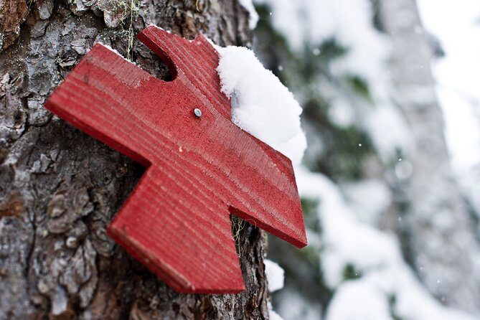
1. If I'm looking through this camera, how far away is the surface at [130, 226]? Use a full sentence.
The surface at [130, 226] appears at a camera distance of 0.333 metres.
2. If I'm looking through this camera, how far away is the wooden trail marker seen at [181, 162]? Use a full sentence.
The wooden trail marker seen at [181, 162] appears at a camera distance of 0.373 metres.
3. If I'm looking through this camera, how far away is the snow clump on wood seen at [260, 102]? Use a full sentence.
The snow clump on wood seen at [260, 102] appears at a camera distance of 0.447 metres.
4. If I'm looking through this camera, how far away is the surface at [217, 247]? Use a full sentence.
The surface at [217, 247] appears at a camera distance of 0.363 metres.
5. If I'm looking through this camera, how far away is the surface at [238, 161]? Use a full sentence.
The surface at [238, 161] appears at a camera distance of 0.409 metres.
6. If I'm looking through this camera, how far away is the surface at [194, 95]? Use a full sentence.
The surface at [194, 95] appears at a camera distance of 0.410 metres.
